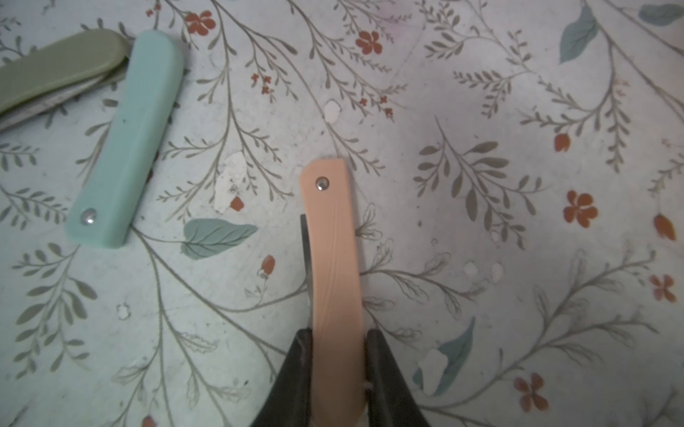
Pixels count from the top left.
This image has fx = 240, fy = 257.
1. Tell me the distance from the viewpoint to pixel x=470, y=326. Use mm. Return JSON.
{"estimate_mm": 103}
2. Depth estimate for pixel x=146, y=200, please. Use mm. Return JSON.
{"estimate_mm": 111}
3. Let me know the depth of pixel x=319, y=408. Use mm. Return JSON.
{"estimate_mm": 86}
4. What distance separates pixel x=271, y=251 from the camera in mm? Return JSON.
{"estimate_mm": 108}
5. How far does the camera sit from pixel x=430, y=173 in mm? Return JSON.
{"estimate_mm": 116}
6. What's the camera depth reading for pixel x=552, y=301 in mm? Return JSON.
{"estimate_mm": 106}
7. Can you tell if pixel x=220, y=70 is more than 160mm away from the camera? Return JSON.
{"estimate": false}
